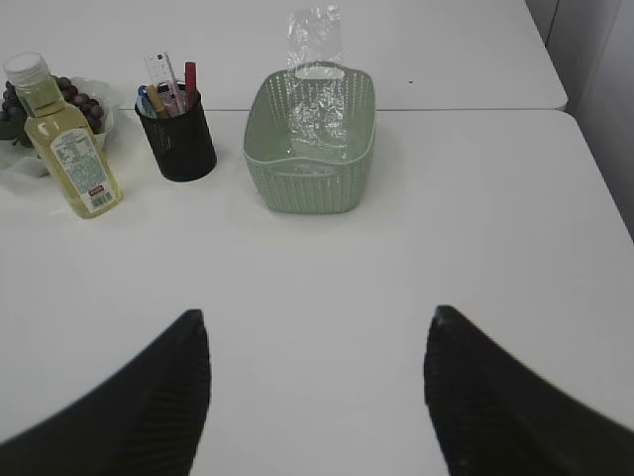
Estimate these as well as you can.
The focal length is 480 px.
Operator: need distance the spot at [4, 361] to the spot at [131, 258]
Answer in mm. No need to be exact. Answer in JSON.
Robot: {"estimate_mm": 157}
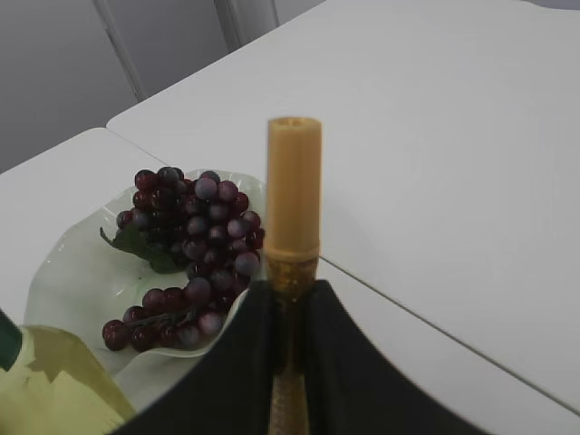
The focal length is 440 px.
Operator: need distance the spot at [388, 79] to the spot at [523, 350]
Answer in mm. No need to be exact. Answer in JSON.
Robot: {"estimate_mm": 435}
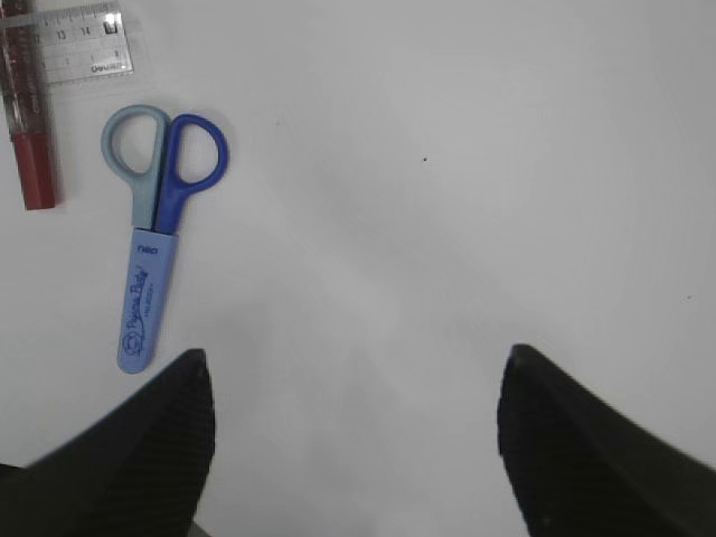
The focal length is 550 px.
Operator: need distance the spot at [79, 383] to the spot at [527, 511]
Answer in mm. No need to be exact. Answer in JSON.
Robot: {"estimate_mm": 230}
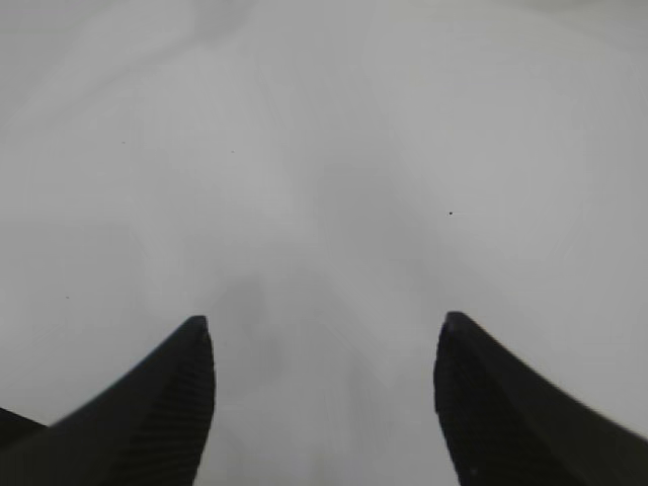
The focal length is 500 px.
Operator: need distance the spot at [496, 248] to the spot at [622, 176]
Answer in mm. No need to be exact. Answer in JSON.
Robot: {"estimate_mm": 76}
